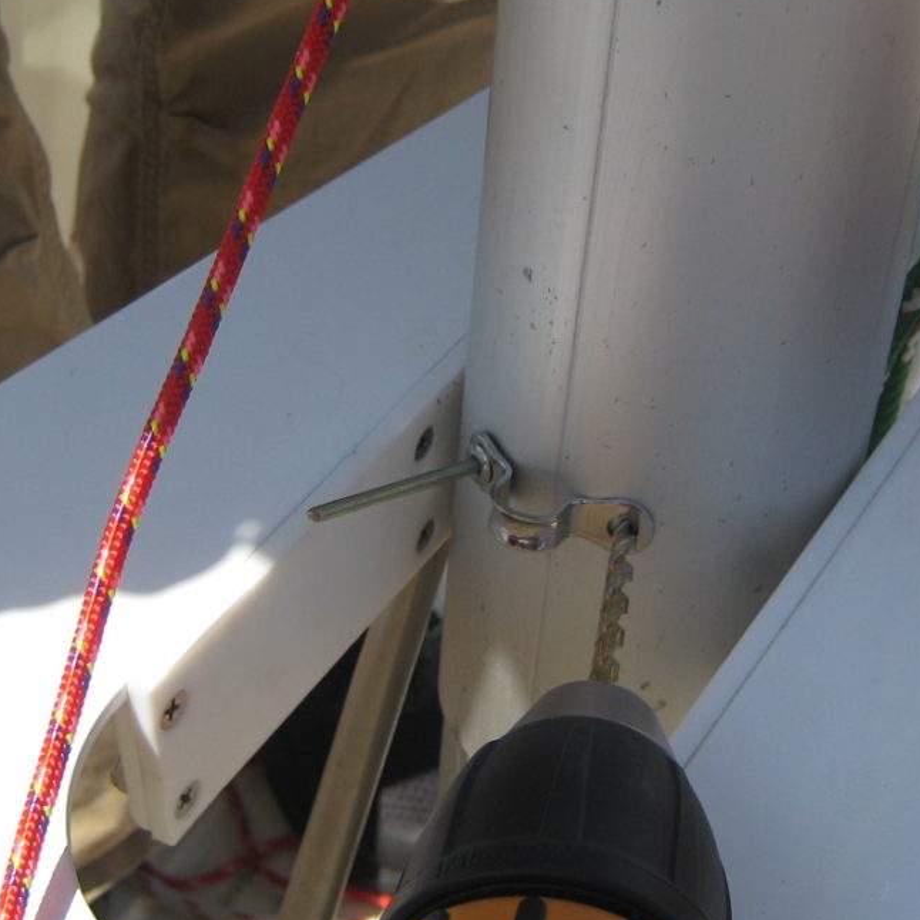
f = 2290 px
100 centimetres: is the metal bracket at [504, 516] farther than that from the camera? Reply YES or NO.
NO.
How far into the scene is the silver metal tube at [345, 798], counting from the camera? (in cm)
About 78.3 centimetres.
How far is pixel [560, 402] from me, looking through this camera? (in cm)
About 65.0 centimetres.
